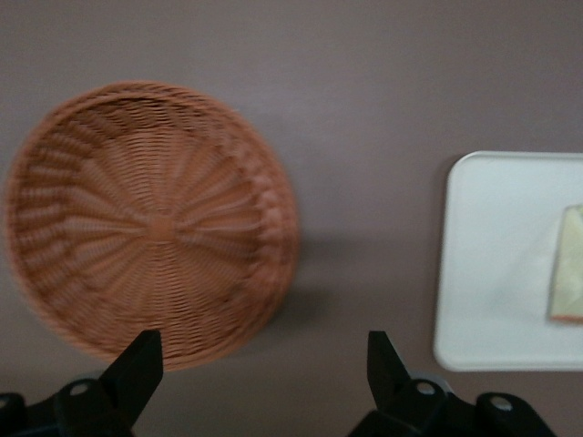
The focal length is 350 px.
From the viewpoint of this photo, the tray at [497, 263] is 42.3 centimeters away.
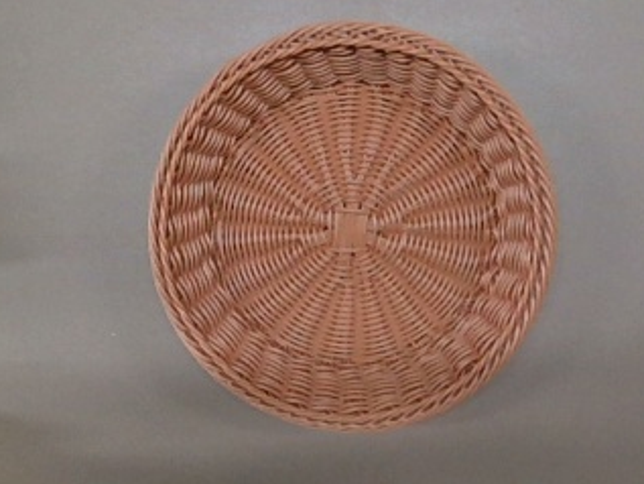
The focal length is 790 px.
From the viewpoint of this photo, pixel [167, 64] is 62.3 centimeters away.
